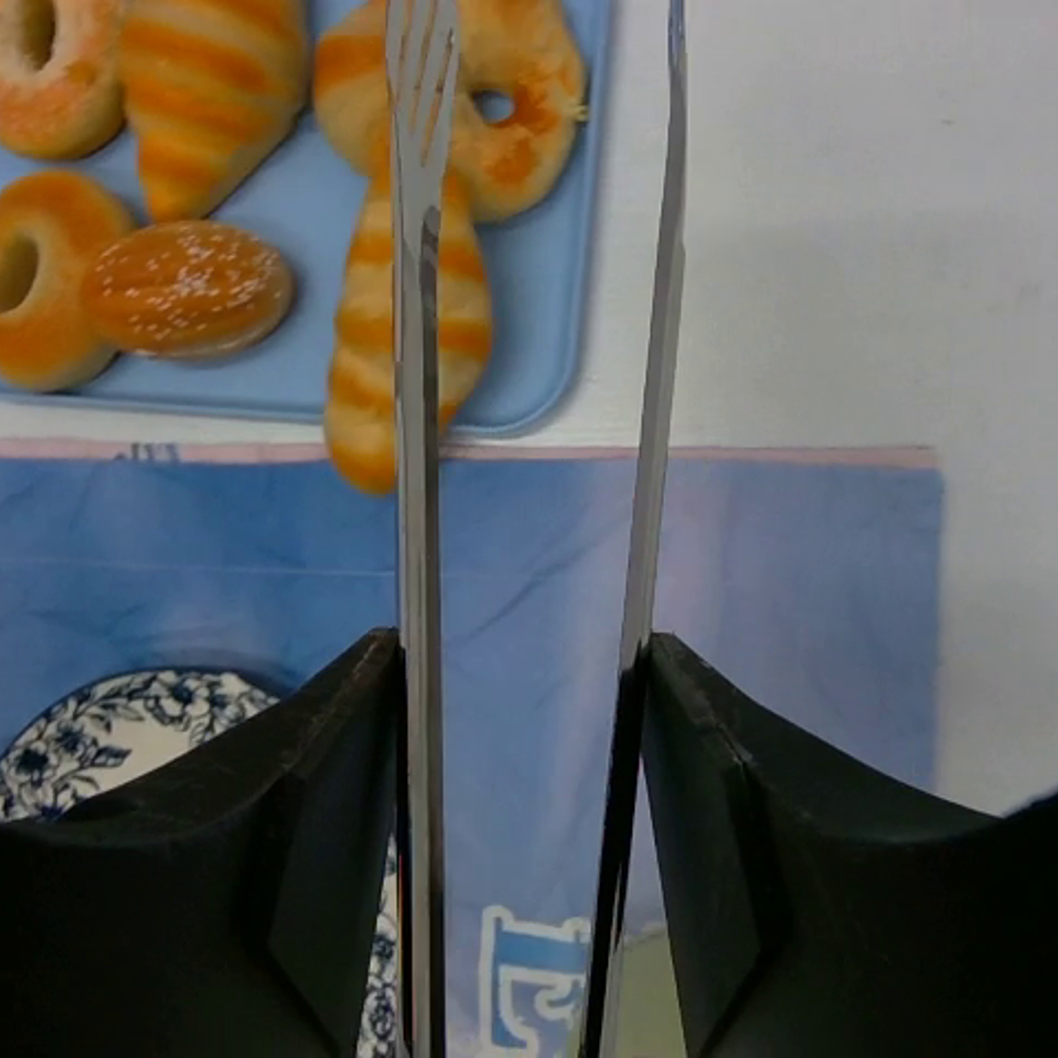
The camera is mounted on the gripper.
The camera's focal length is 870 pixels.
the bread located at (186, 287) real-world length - 8 cm
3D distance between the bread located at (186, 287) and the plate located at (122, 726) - 19 cm
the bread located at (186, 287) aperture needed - 5 cm
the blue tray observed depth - 39 cm
